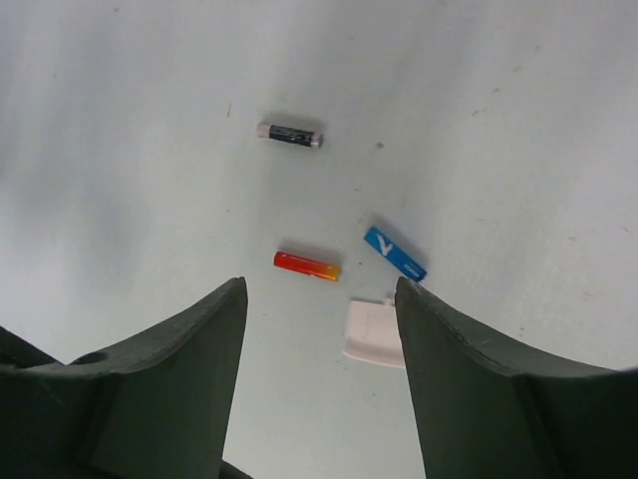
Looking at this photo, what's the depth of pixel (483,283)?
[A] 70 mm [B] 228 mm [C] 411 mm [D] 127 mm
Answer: B
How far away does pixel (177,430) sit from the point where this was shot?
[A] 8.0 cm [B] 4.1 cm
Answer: A
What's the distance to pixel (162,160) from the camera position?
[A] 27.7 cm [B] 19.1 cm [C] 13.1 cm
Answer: A
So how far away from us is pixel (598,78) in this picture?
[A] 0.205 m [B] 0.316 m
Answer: A
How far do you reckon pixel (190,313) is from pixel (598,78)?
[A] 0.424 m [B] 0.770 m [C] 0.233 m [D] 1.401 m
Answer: C
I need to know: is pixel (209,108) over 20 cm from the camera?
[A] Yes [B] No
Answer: A
